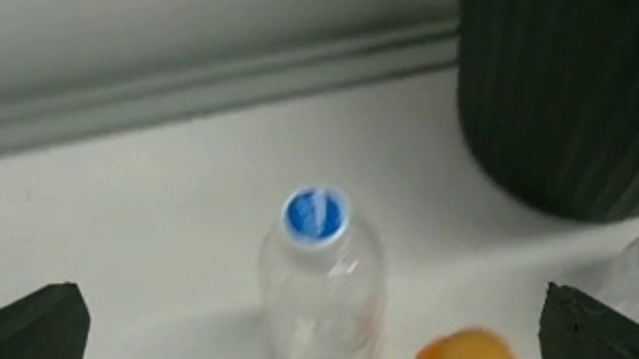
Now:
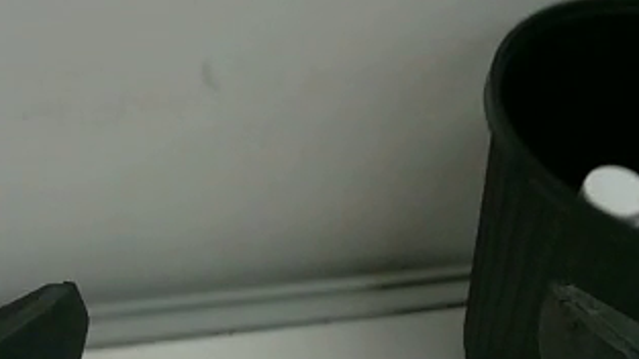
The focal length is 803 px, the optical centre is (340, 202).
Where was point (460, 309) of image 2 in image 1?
[451, 69]
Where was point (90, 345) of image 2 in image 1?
[53, 140]
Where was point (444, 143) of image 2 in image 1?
out of view
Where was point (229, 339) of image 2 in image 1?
[200, 122]
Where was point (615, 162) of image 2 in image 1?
out of view
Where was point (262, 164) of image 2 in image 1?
out of view
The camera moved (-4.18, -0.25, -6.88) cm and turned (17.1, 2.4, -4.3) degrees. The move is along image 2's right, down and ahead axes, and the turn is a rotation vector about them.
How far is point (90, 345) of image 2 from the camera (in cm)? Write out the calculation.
Match in image 1: (53, 140)
Lens distortion: small
With the camera's turn undone = (53, 140) rotated by (-17.1, -2.4, 4.3) degrees = (5, 360)
Shift in x = 5 - 90 = -85 px
Pixels from centre = 5 - 340 = -335 px
Depth = (focal length · move right - pixels from centre · move ahead) / shift = (803 · (-4.18) - (-335) · (-6.88)) / (-85) = (-3356.54 - 2304.8) / (-85) = -5661.34 / (-85) = 66.6 cm
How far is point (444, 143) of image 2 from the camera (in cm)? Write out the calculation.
Match in image 1: out of view, so can't triangulate
Depth ≈ 66.0 cm
